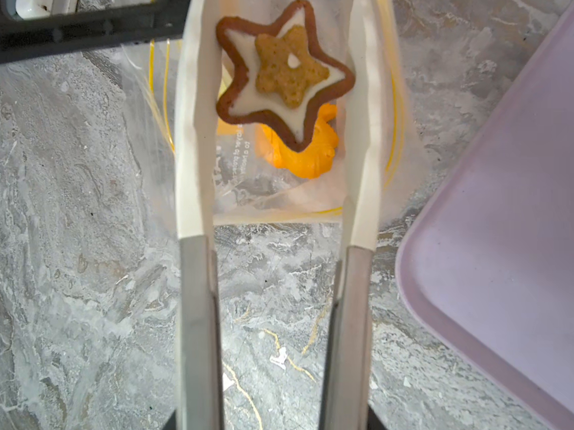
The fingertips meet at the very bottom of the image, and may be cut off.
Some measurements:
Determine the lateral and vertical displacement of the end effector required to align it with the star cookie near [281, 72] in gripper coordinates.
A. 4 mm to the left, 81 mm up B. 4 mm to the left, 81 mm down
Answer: A
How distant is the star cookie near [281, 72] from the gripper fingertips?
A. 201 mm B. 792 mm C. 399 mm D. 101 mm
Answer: D
